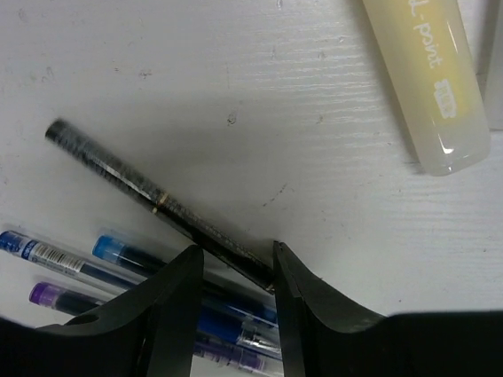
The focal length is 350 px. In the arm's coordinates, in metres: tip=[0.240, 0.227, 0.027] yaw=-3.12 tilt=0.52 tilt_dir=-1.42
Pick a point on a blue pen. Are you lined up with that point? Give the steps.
Blue pen: pixel (38, 252)
Spot straight below the gripper: (237, 250)
Gap right in the picture ≈ -0.088 m
Gap up in the picture ≈ -0.002 m
Picture right, in the arm's axes = (cos(yaw), sin(yaw)) = (cos(-3.12), sin(-3.12)) = (-1.000, -0.022)
Picture up, in the arm's axes = (-sin(yaw), cos(yaw)) = (0.022, -1.000)
Move = gap right * picture right + gap up * picture up = -0.088 * (-1.000, -0.022) + (-0.002) * (0.022, -1.000) = (0.088, 0.004) m
New position = tip + move = (0.240, 0.227) + (0.088, 0.004) = (0.328, 0.231) m
Distance to move = sqrt(0.088^2 + 0.004^2) = 0.088 m
Lined up (within 0.02 m)? 0.088 >= 0.02, so no
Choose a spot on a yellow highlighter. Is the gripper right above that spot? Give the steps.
Yellow highlighter: pixel (417, 23)
Spot straight below the gripper: (237, 250)
Gap right in the picture ≈ 0.056 m
Gap up in the picture ≈ 0.085 m
Picture right, in the arm's axes = (cos(yaw), sin(yaw)) = (cos(-3.12), sin(-3.12)) = (-1.000, -0.022)
Picture up, in the arm's axes = (-sin(yaw), cos(yaw)) = (0.022, -1.000)
Move = gap right * picture right + gap up * picture up = 0.056 * (-1.000, -0.022) + 0.085 * (0.022, -1.000) = (-0.054, -0.086) m
New position = tip + move = (0.240, 0.227) + (-0.054, -0.086) = (0.186, 0.141) m
Distance to move = sqrt((-0.054)^2 + (-0.086)^2) = 0.102 m
Lined up (within 0.02 m)? 0.102 >= 0.02, so no
